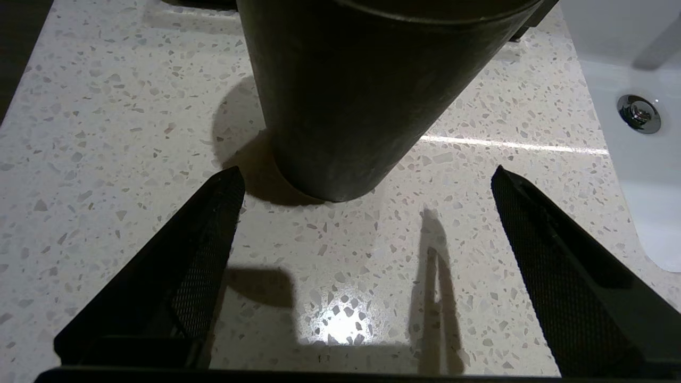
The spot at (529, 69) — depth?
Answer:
About 8.6 inches from the camera.
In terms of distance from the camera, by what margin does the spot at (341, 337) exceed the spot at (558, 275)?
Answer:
Just about 2.3 inches.
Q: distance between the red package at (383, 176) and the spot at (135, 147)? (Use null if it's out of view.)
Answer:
null
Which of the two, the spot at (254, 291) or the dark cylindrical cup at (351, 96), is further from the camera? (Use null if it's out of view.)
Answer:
The spot at (254, 291) is the farther one.
